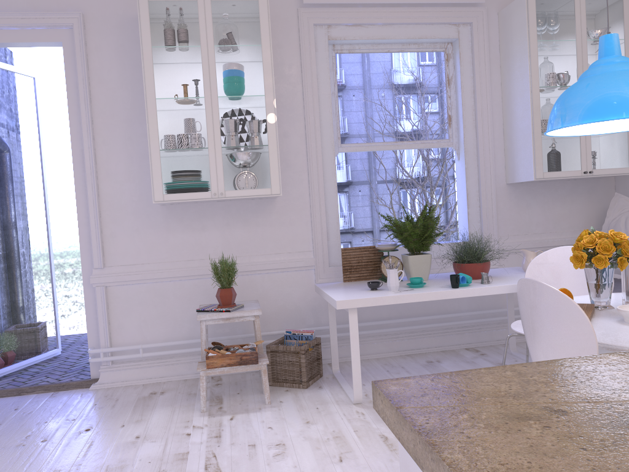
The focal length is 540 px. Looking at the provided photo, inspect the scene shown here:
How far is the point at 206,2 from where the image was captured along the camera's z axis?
3.45 meters

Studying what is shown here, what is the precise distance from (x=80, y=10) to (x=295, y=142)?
1703 millimetres

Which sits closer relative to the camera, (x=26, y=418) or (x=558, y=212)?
(x=26, y=418)

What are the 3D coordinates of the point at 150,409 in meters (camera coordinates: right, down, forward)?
(-0.98, 1.04, 3.26)

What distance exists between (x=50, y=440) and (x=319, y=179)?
2.36 m

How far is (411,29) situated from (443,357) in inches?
96.6

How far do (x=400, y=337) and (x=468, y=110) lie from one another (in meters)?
1.82

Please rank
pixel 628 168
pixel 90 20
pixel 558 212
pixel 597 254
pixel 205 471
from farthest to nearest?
1. pixel 558 212
2. pixel 628 168
3. pixel 90 20
4. pixel 205 471
5. pixel 597 254

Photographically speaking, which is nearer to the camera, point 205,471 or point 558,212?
point 205,471

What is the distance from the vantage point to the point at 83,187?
3.79m

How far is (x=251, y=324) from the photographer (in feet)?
13.0

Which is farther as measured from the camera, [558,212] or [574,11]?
[558,212]

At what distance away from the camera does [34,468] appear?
256 cm

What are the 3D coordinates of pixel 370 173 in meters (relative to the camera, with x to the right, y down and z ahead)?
(0.77, -0.86, 7.50)

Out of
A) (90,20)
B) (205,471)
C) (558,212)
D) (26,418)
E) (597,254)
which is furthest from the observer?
(558,212)

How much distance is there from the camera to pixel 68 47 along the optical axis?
12.3ft

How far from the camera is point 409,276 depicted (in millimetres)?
3588

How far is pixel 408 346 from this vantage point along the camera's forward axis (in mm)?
4141

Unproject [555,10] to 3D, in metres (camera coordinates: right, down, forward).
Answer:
(1.70, -1.59, 3.83)

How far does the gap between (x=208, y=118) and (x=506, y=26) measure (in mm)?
2346

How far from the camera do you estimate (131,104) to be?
3.77 m

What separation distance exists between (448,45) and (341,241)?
363 cm

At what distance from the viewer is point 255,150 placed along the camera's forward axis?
353cm
